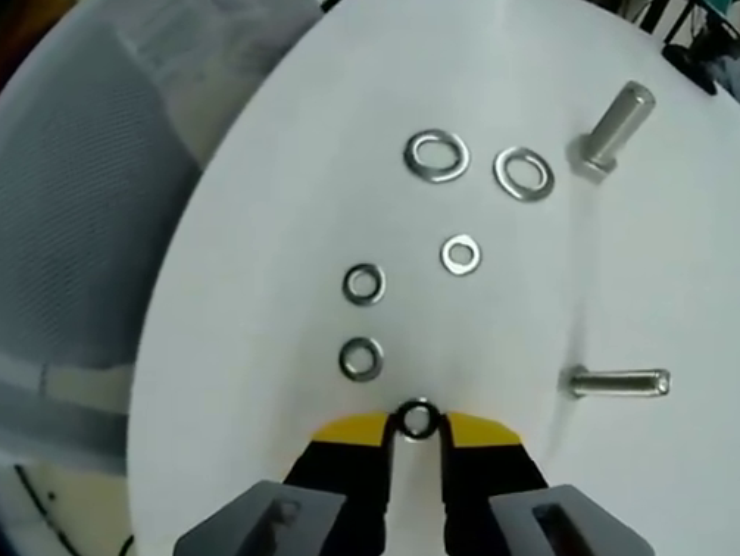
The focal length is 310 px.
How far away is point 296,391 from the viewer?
12.9cm

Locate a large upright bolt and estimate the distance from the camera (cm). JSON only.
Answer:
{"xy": [614, 125], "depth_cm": 10.9}

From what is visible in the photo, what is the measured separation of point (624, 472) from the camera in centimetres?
9.6

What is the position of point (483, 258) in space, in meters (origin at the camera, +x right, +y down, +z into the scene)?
(0.052, -0.009, 0.137)

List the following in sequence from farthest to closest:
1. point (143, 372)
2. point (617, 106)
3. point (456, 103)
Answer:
1. point (456, 103)
2. point (143, 372)
3. point (617, 106)

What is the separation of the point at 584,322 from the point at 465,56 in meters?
0.20

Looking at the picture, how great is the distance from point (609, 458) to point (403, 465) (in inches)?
4.12

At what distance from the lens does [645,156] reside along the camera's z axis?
0.15 metres

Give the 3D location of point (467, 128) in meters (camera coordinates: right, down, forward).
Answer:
(0.055, -0.087, 0.160)

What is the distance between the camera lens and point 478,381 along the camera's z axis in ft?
0.40

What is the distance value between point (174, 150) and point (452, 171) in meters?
0.19

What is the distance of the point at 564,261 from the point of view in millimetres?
132

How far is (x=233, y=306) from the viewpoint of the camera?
0.470ft

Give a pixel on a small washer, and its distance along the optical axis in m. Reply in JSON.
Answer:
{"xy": [418, 421], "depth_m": 0.120}

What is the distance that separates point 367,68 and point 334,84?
0.03 m

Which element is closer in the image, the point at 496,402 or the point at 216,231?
the point at 496,402

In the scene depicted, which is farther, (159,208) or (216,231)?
(159,208)

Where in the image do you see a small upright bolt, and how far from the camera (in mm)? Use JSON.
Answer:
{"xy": [621, 383], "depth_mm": 78}

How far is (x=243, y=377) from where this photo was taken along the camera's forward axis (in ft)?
0.44

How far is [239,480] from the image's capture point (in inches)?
4.67
